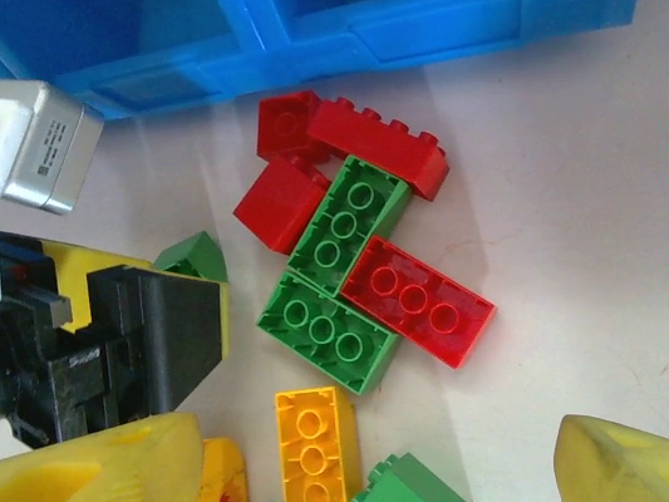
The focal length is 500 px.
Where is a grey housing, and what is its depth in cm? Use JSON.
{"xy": [30, 137], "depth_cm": 16.5}
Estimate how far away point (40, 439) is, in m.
0.173
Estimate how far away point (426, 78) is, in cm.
25.4
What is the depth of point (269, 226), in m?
0.238
